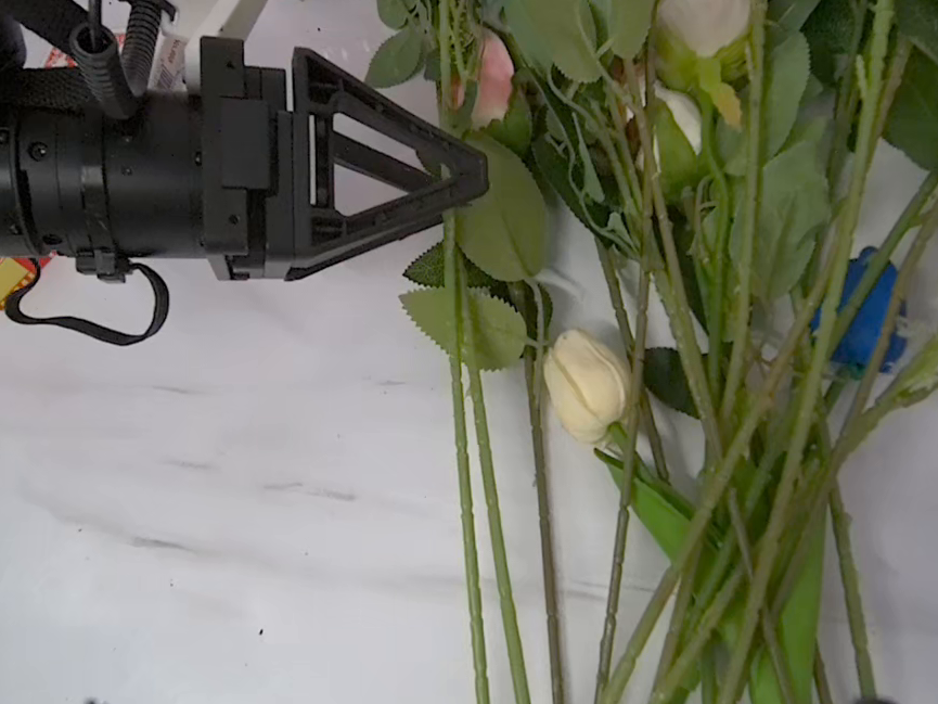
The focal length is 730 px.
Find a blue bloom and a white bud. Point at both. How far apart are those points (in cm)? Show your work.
Blue bloom: pixel (865, 328), depth ≈ 27.1 cm
White bud: pixel (583, 372), depth ≈ 28.6 cm
Offset across the image ≈ 10.5 cm
Depth offset = 28.6 − 27.1 = 1.5 cm
Distance = √(offset across the image² + depth offset²) = √(10.5² + 1.5²) = 10.6 cm
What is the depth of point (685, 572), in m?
0.25
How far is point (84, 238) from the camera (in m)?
0.24
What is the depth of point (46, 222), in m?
0.23
